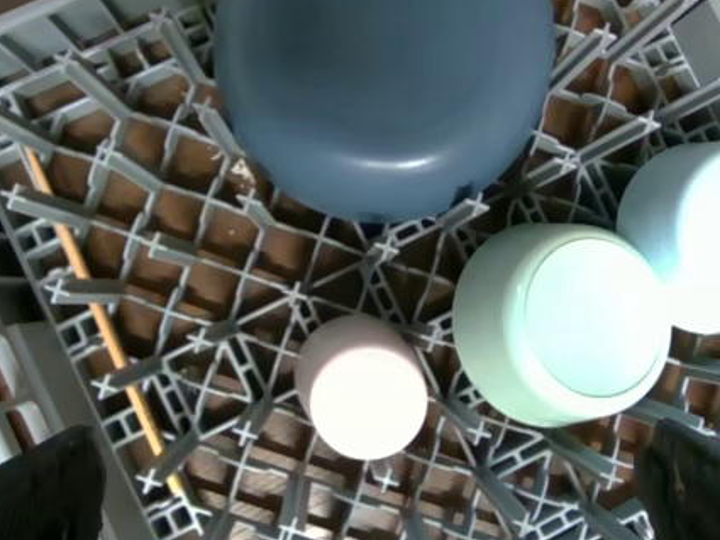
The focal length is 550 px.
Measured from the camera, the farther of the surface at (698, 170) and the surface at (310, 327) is the surface at (310, 327).
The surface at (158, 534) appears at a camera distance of 35 centimeters.
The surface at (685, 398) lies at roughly 37 centimeters from the camera.
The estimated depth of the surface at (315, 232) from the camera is 36 centimeters.
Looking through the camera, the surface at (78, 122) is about 36 centimeters away.
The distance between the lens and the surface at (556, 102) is 38 centimeters.
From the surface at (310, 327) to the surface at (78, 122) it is 21 centimeters.
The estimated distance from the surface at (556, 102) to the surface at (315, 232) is 19 centimeters.
